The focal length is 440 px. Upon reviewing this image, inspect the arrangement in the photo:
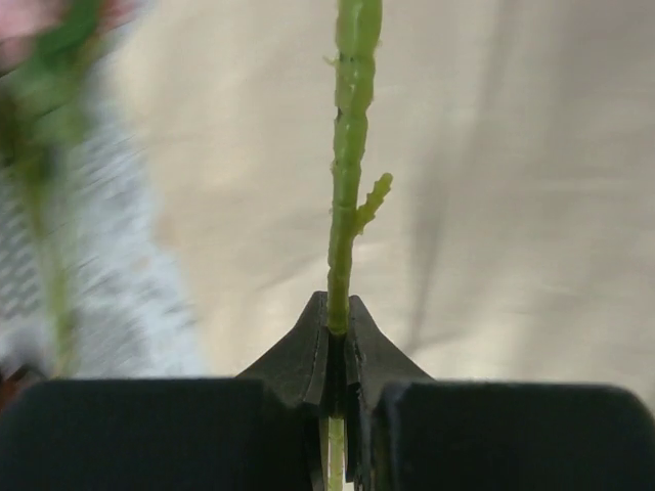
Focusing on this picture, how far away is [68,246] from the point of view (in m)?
0.42

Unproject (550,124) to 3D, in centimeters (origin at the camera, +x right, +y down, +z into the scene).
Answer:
(9.3, -5.1, 18.1)

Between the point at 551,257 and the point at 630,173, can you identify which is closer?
the point at 630,173

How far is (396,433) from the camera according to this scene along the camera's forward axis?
32 mm

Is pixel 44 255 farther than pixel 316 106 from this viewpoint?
Yes

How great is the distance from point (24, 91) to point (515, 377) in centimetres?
38.9

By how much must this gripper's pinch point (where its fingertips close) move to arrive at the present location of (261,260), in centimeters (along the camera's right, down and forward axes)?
(-4.5, -1.1, 13.3)

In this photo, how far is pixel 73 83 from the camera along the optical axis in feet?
1.15

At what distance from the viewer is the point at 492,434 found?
3.1 cm

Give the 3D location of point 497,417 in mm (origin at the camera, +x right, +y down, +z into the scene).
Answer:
(12, 12, 31)

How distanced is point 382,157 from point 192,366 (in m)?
0.22

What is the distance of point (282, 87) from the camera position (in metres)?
0.26

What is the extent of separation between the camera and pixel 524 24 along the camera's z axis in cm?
18.1

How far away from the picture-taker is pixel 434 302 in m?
0.22

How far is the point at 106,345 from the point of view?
0.41m

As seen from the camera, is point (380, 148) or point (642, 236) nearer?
point (642, 236)

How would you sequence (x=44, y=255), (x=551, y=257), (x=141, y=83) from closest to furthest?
(x=551, y=257)
(x=141, y=83)
(x=44, y=255)

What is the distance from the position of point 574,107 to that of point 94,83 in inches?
13.75

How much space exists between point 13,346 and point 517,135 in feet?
1.83

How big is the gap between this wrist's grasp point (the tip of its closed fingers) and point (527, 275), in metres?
0.10

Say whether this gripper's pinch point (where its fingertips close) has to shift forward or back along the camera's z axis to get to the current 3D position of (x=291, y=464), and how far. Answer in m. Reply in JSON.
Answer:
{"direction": "back", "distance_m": 0.098}

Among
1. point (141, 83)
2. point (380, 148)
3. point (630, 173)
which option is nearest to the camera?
point (630, 173)

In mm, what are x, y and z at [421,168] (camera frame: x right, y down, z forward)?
(46, -38, 215)

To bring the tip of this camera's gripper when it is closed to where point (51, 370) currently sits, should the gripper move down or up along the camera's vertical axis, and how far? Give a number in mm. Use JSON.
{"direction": "down", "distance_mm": 109}

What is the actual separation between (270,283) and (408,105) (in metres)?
0.14

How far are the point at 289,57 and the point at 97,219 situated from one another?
238 mm

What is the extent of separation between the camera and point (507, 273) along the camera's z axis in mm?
200
